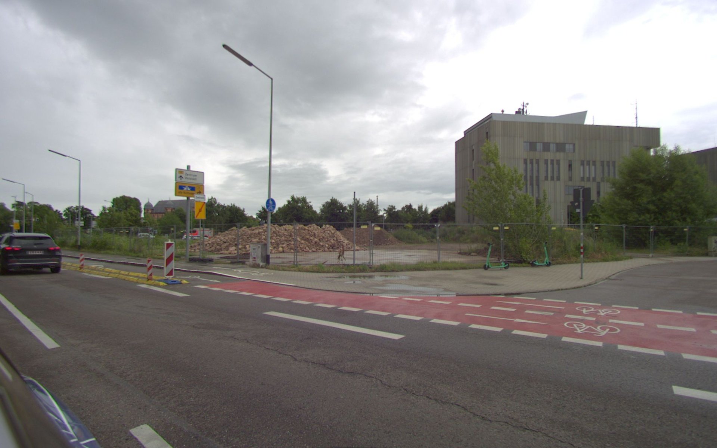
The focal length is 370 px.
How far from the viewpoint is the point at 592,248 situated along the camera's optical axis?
72.1 ft

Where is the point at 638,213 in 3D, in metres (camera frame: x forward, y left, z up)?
(29.50, -22.56, 0.74)

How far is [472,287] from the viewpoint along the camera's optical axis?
11.3 meters

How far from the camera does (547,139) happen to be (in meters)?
75.9

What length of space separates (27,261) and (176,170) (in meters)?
9.86

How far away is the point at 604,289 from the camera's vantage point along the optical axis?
34.7 ft

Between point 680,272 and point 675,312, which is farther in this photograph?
point 680,272

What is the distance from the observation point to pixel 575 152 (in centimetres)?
7658

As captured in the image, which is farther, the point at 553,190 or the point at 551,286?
the point at 553,190

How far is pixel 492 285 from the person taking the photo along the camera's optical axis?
11.5 m

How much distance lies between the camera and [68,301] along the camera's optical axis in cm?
810

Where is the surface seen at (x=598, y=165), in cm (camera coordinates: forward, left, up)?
(7718, -5078, 1157)

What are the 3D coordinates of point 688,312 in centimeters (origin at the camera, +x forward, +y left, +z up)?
(713, -641, -167)

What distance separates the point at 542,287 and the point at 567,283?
1438 mm

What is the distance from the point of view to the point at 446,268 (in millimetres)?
16247

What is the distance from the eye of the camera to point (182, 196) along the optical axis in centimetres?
2027

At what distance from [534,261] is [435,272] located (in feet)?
18.5

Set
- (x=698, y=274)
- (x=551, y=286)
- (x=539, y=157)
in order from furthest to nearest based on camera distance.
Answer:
1. (x=539, y=157)
2. (x=698, y=274)
3. (x=551, y=286)

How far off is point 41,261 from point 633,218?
119 feet

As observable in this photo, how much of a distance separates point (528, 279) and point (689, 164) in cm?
2618

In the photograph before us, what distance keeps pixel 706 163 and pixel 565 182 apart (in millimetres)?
50779

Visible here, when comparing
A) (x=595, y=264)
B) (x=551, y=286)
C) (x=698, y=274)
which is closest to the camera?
(x=551, y=286)

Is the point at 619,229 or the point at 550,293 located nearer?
the point at 550,293
